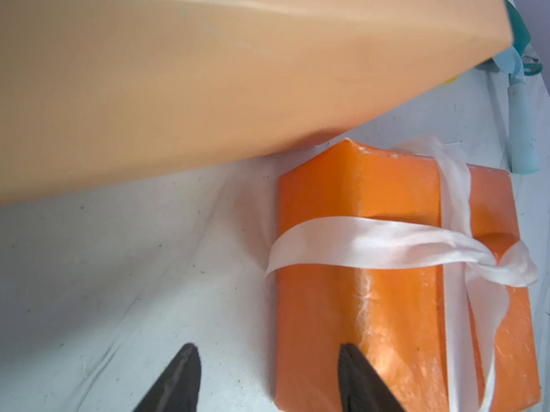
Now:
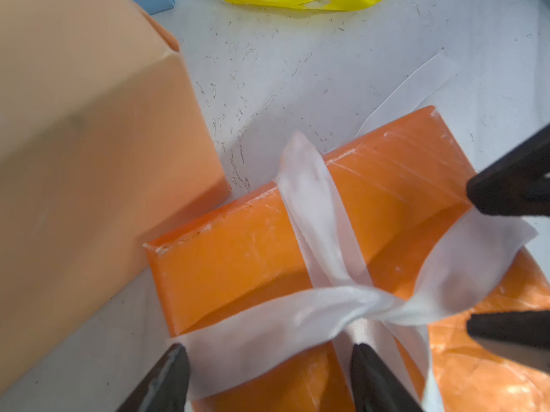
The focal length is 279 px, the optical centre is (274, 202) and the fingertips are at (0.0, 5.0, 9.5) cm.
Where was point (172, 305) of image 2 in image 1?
[362, 193]
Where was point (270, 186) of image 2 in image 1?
[428, 157]
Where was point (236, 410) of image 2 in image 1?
[386, 285]
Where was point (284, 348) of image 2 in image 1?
[442, 258]
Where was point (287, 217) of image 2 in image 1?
[440, 182]
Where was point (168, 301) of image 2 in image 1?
[359, 189]
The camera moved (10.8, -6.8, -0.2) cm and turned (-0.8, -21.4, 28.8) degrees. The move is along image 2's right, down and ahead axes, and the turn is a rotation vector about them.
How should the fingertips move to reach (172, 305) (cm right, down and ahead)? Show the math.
Same point in image 1: (362, 193)
Lens distortion: small
With the camera's turn undone = (362, 193) rotated by (0.8, 21.4, -28.8) degrees = (473, 107)
Parallax in x = 473 - 172 = 301 px
Pixels from centre = 473 - 274 = 199 px
Depth = (focal length * move right - pixels from centre * move ahead) / parallax = (279 * 10.8 - 199 * (-0.2)) / 301 = (3013.2 - (-39.8)) / 301 = 3053 / 301 = 10.1 cm
Right of the camera: about -3.7 cm
Down from the camera: about 3.5 cm
Offset = (right, down, depth) - fingertips = (-3.7, 3.5, 10.1) - (0.0, 5.0, 9.5) = (-3.7, -1.5, 0.6) cm
Would the fingertips close on that exact spot? maybe
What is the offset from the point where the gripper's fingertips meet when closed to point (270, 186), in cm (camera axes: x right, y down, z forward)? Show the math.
Same point in image 1: (428, 157)
Lens distortion: small
With the camera's turn undone = (428, 157) rotated by (0.8, 21.4, -28.8) degrees = (541, 15)
Parallax in x = 541 - 270 = 271 px
Pixels from centre = 541 - 274 = 267 px
Depth = (focal length * move right - pixels from centre * move ahead) / parallax = (279 * 10.8 - 267 * (-0.2)) / 271 = (3013.2 - (-53.4)) / 271 = 3066.6 / 271 = 11.3 cm
Right of the camera = (x - centre x) * depth / focal length = (270 - 274) * 11.3 / 279 = -0.2 cm
Down from the camera = (y - centre y) * depth / focal length = (186 - 202) * 11.3 / 279 = -0.6 cm
Offset = (right, down, depth) - fingertips = (-0.2, -0.6, 11.3) - (0.0, 5.0, 9.5) = (-0.2, -5.6, 1.8) cm
Would the fingertips close on that exact spot? no
